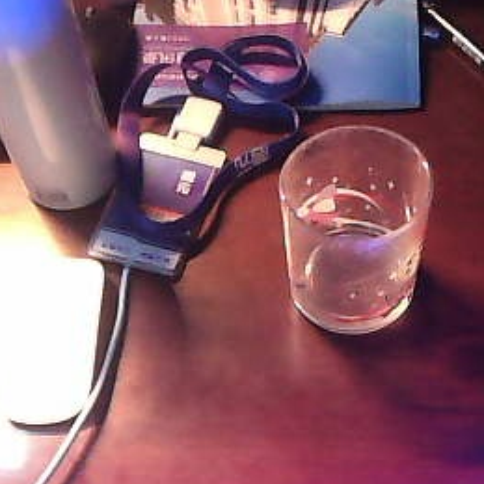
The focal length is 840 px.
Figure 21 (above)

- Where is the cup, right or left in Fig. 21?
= right
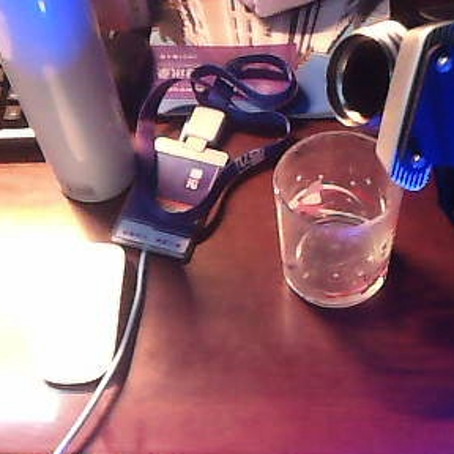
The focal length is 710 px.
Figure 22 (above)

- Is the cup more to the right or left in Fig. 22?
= right
